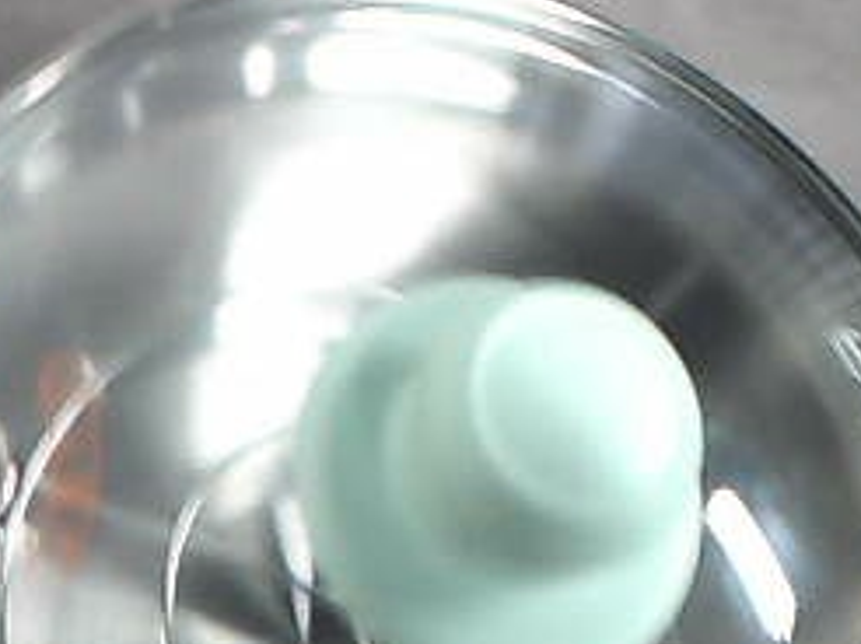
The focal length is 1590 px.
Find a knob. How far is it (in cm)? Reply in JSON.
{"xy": [505, 477], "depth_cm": 16.2}
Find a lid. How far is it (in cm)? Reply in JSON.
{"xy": [418, 568], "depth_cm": 17.5}
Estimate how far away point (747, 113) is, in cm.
23.7
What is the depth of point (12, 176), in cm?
20.1
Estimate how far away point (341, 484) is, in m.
0.180
